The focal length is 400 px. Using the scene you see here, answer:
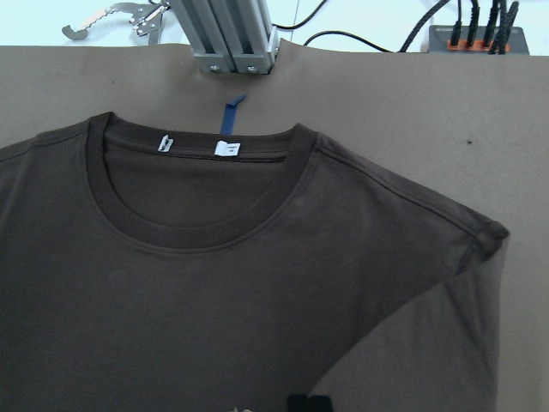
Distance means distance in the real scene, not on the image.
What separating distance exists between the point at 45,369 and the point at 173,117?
0.706ft

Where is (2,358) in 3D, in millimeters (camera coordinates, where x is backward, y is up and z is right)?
(-288, -112, -200)

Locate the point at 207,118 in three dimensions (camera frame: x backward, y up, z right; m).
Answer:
(-0.335, 0.072, -0.058)

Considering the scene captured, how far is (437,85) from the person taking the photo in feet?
1.019

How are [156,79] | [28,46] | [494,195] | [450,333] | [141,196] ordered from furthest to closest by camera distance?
[28,46]
[156,79]
[141,196]
[494,195]
[450,333]

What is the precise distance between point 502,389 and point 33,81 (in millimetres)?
459

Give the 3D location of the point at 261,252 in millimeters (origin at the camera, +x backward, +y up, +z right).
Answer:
(-286, -35, -10)

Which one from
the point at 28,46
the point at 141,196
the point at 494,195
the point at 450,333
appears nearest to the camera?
the point at 450,333

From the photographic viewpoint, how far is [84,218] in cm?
32.0

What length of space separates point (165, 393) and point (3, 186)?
231 mm

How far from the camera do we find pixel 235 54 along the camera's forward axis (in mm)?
319

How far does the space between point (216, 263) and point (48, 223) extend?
0.490ft

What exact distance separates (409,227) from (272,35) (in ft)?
0.602

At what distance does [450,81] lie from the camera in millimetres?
310

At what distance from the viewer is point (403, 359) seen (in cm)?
24.6

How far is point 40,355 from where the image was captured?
0.285 meters

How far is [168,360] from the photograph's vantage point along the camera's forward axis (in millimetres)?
269

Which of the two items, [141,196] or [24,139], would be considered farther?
[24,139]

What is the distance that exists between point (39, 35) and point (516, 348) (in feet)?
2.170

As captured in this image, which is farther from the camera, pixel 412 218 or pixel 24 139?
pixel 24 139

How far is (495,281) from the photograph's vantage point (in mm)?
254

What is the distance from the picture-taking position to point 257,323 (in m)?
0.268
